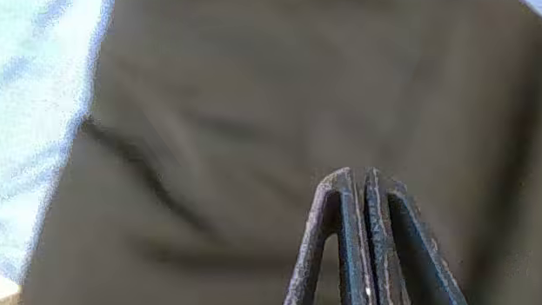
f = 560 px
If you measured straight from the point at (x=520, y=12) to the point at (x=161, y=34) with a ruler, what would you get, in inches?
8.9

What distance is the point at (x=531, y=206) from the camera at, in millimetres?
292

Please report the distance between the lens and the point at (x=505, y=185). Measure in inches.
11.6

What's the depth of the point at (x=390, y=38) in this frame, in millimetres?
327

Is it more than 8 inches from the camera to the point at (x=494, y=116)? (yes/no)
Yes

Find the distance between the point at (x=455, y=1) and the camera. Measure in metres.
0.321

